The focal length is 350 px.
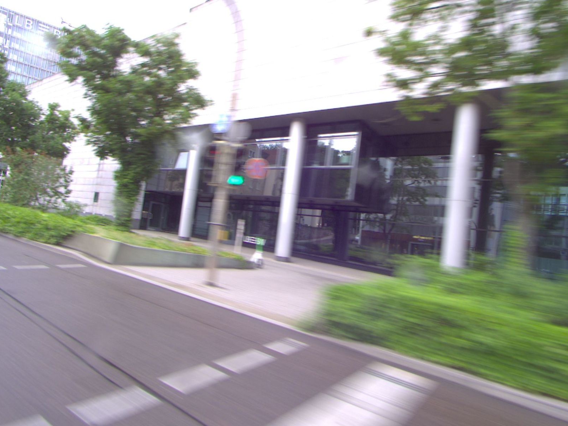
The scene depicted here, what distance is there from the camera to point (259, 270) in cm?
1210

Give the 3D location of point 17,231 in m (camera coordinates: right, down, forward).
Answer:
(-7.54, 0.53, 10.32)

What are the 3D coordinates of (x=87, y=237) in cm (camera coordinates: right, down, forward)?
(-492, 60, 904)

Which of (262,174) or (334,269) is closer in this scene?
(262,174)

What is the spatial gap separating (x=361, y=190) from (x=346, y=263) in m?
3.79

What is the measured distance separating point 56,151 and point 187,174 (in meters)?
7.93

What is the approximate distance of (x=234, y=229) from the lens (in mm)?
22845

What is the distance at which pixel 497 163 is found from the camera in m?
14.2

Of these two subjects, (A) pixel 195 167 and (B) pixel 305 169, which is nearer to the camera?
(B) pixel 305 169

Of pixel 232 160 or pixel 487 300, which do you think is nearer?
pixel 487 300

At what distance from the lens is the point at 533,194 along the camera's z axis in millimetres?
6330

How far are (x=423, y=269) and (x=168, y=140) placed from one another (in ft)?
39.3

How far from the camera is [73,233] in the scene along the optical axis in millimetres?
9328

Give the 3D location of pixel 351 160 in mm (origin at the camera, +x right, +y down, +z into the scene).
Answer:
(3069, -2261, 15671)

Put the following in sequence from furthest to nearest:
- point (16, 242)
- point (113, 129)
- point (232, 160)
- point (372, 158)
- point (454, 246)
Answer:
point (372, 158) > point (113, 129) > point (454, 246) > point (16, 242) > point (232, 160)

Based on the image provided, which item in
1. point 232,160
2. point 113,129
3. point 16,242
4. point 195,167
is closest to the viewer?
point 232,160

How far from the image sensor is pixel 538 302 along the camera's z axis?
5440mm

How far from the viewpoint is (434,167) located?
15644 mm

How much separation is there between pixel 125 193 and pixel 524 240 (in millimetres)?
13231

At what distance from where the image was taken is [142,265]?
28.8 feet

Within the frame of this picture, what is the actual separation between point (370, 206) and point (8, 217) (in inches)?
550

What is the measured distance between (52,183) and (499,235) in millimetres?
20546

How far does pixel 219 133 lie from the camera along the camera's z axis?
7397 mm
